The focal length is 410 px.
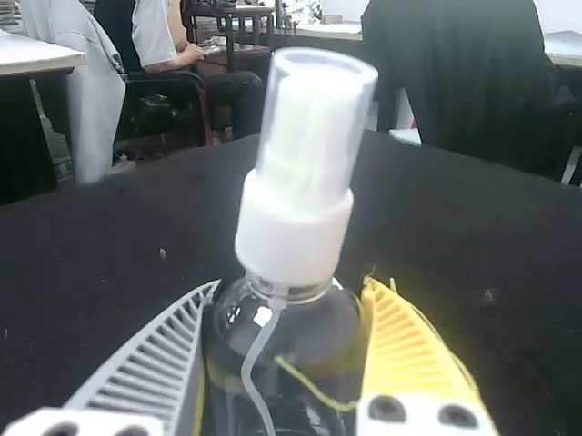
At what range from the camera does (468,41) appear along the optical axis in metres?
0.64

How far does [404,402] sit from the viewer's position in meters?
0.08

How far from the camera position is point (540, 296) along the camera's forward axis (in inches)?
10.44

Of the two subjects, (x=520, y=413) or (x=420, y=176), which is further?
(x=420, y=176)

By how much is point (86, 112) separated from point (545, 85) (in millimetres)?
1132

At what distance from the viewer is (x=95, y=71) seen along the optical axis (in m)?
1.18

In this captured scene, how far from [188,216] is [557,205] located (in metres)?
0.33

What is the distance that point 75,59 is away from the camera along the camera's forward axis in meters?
1.07

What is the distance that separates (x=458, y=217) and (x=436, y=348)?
28.6 cm

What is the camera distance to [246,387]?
9.4 centimetres

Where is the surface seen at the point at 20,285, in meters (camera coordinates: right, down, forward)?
(-0.170, 0.046, 0.269)

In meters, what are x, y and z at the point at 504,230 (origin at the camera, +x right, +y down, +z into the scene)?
(0.180, 0.013, 0.334)

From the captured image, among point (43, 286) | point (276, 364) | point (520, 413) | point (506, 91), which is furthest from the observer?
point (506, 91)

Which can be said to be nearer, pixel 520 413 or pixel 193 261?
pixel 520 413

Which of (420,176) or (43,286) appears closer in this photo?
(43,286)

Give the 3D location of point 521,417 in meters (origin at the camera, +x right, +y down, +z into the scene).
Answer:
(0.111, 0.093, 0.189)

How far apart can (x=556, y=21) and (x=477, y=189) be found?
1.61m

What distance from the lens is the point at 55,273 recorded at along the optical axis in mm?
281

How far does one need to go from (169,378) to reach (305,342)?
0.099ft

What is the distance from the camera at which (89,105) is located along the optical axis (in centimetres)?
119.9

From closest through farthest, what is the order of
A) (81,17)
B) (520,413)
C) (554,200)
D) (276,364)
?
(276,364)
(520,413)
(554,200)
(81,17)

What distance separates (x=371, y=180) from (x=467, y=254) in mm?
143

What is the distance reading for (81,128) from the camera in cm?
122.0
